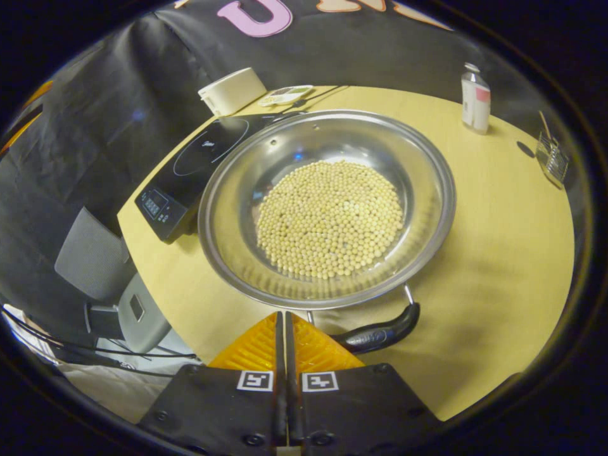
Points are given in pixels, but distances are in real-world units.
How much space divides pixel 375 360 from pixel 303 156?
12.22 inches

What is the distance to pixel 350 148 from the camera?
27.0 centimetres

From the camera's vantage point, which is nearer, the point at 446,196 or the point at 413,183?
the point at 446,196

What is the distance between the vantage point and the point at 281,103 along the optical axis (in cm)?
48.1

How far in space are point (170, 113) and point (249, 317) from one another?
930 millimetres

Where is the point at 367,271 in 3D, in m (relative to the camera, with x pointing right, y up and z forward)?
(0.065, -0.050, 0.196)

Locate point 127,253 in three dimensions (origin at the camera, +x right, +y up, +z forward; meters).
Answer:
(-0.601, -0.094, 0.495)

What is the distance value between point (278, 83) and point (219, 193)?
2.098 ft

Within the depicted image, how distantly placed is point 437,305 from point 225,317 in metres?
0.247

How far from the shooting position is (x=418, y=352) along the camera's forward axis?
0.467ft

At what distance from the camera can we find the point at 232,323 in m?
0.209

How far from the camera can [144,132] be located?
655 millimetres

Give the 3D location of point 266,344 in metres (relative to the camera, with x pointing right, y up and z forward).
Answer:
(-0.020, -0.074, 0.094)

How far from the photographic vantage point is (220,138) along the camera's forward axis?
1.198ft

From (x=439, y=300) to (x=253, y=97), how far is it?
79.4cm

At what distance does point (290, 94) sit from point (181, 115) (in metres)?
0.496

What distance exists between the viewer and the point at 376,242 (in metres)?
0.212

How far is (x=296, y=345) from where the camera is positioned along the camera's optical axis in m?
0.096

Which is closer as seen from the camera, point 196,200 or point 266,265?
point 266,265

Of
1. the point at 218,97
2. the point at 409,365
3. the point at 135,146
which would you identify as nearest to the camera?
the point at 409,365

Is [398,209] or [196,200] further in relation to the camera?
[196,200]

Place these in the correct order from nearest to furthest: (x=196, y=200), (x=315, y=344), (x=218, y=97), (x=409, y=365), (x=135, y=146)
(x=315, y=344), (x=409, y=365), (x=196, y=200), (x=218, y=97), (x=135, y=146)

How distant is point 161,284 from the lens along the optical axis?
0.875 ft
